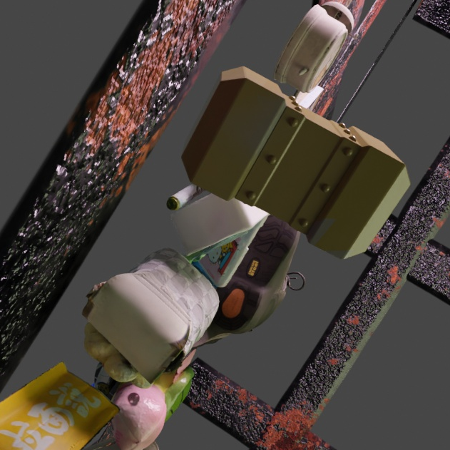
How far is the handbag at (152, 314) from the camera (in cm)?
70.7
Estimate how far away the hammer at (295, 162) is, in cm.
71.3
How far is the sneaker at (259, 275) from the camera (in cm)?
98.7
